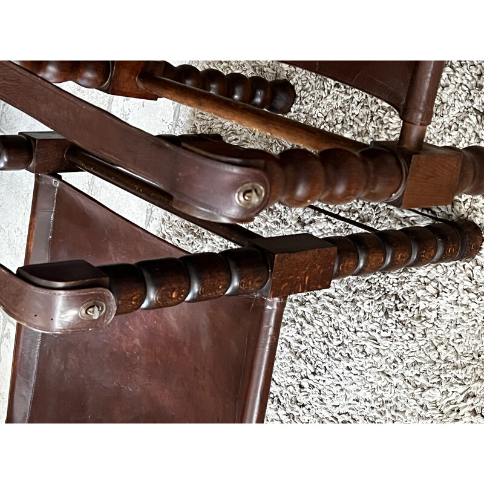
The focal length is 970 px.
- Estimate the real-world distance between the turned wood spindle at (256, 266) and the wood dowel at (246, 114). Give it in feet.
- It comes to 0.7ft.
- Tell me if the wood dowel at (246, 114) would slide into a 0.039ft opening without touching the sides. Return a boolean.
- false
- If I'm looking through this camera, how far away is the turned wood spindle at (256, 266)? Give it in feet.
- The depth is 3.8ft.
